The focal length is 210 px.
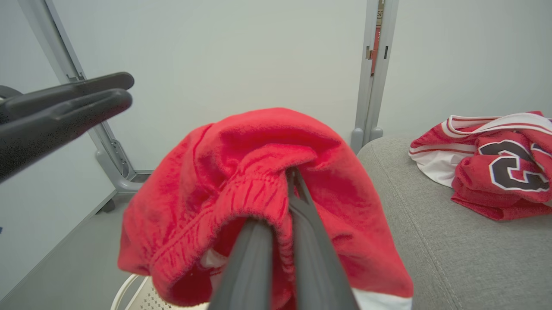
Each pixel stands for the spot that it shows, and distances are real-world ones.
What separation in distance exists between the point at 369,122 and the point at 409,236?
1.732 feet

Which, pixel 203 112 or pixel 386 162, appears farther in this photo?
pixel 203 112

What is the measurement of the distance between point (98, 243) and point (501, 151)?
1049mm

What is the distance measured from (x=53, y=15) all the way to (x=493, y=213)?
115.7cm

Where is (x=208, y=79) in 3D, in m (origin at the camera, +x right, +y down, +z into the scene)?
(-0.226, -0.254, 0.708)

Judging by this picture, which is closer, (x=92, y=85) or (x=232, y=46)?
(x=92, y=85)

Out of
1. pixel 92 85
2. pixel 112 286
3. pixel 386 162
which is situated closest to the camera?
pixel 92 85

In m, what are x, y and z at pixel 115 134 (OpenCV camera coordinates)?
(-0.649, -0.084, 0.847)

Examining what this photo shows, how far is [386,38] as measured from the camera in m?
0.60

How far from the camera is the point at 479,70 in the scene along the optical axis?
0.61 metres

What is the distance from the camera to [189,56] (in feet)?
2.22

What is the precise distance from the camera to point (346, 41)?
0.62 m

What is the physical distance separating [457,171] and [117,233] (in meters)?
0.97

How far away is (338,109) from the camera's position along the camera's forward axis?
2.370ft

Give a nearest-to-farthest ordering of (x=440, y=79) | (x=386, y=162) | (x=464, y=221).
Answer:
(x=464, y=221) < (x=386, y=162) < (x=440, y=79)

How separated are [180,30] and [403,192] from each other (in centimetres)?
72.9

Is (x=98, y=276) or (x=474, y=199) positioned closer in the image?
(x=474, y=199)

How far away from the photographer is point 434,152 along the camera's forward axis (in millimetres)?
324

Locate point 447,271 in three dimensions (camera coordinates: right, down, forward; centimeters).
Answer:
(18.7, 12.6, 22.1)

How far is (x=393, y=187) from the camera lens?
34.7cm

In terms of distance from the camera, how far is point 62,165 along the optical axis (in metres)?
0.63

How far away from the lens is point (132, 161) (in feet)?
3.00

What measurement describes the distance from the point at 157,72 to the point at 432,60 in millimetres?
873
